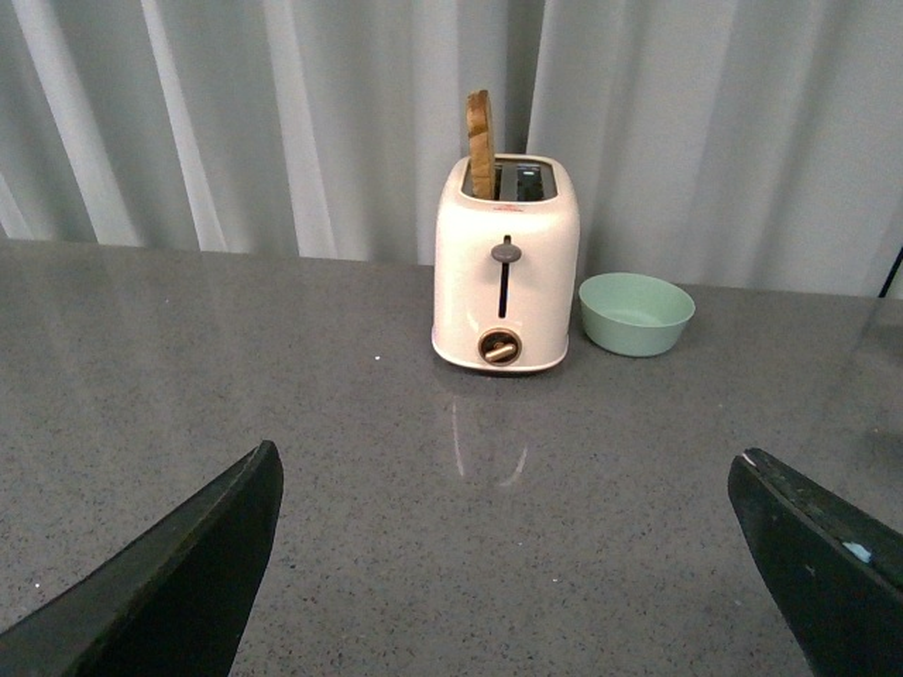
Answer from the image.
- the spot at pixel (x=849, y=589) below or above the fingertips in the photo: below
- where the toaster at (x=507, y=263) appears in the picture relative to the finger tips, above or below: above
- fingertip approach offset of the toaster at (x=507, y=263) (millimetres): 352
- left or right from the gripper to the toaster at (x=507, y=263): right
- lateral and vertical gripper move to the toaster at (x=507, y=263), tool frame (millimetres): 37 right and 101 down
